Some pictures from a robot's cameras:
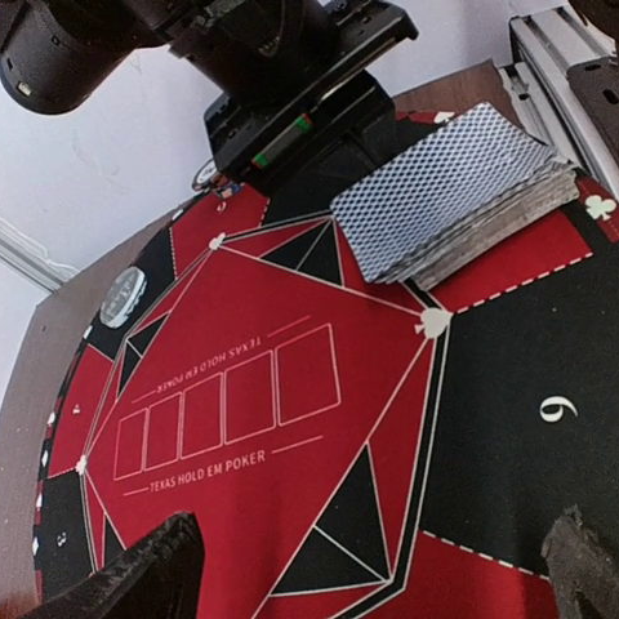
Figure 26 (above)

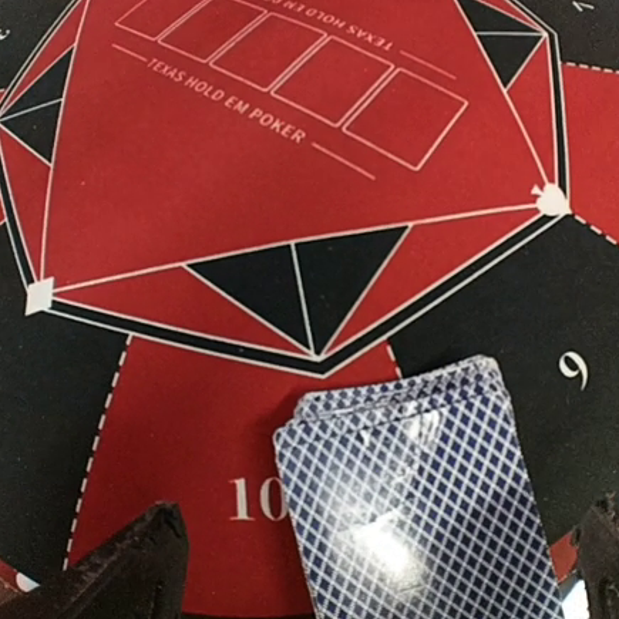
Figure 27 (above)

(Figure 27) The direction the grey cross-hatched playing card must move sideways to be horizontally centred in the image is left.
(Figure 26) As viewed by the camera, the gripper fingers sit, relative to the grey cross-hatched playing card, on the left.
